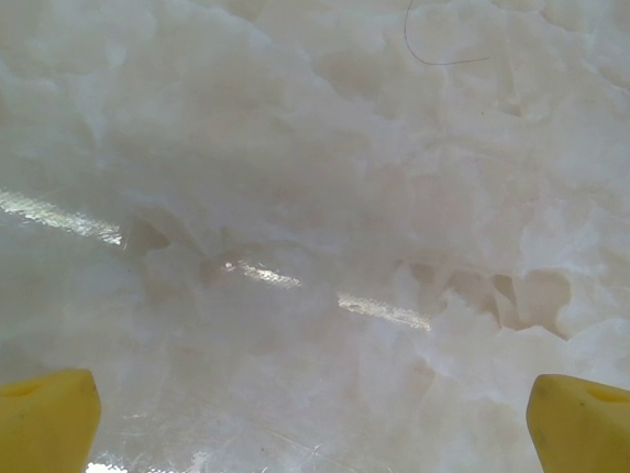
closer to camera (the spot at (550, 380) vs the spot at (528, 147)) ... spot at (550, 380)
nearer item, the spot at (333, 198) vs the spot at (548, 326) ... spot at (333, 198)
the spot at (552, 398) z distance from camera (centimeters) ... 9
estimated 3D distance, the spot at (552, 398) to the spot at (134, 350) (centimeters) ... 11
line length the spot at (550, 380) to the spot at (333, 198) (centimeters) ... 9
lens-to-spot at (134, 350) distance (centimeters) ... 13
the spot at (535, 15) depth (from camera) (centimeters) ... 17
